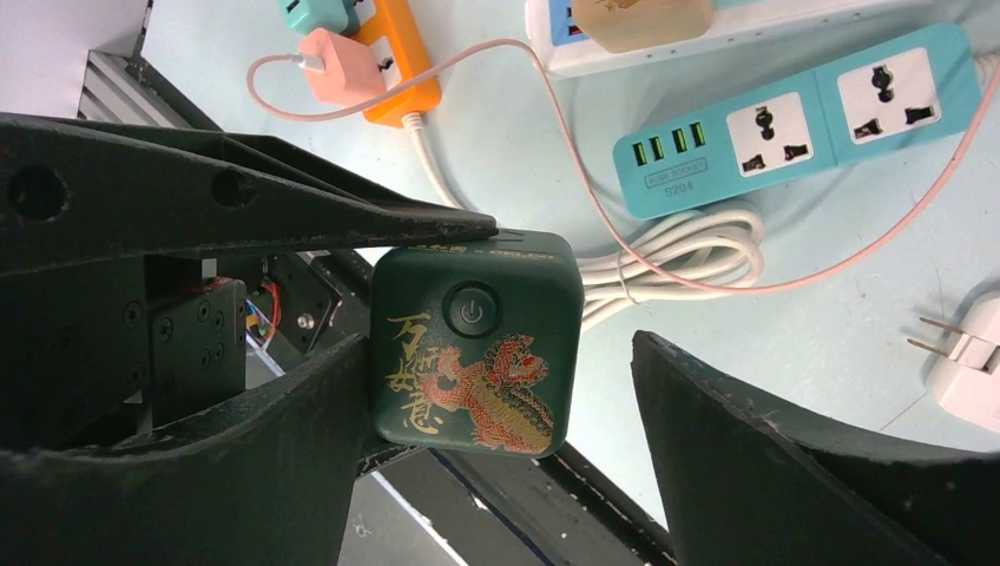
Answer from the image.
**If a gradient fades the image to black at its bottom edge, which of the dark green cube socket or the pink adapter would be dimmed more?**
the dark green cube socket

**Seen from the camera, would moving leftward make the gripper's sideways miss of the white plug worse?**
yes

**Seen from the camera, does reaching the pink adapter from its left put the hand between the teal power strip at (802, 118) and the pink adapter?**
no

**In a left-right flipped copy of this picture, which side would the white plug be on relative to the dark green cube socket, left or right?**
left

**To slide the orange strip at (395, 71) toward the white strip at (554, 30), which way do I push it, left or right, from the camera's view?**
right

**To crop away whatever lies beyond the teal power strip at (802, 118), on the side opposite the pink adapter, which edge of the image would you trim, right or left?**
right

